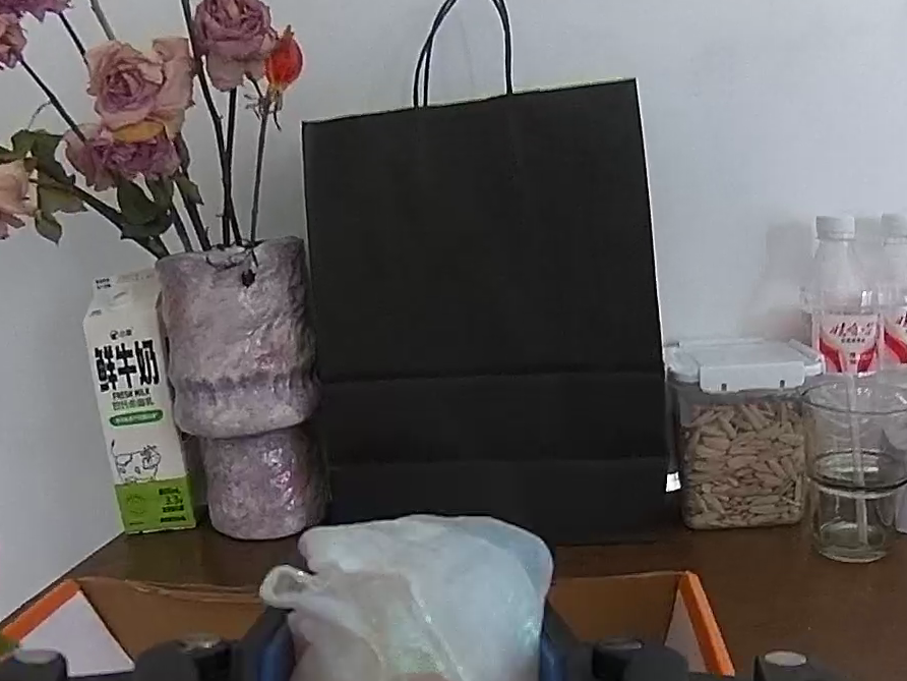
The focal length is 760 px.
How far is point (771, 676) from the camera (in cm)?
8.2
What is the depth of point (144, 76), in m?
0.433
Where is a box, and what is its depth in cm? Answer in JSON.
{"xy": [124, 322], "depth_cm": 61.7}
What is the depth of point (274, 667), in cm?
10.5
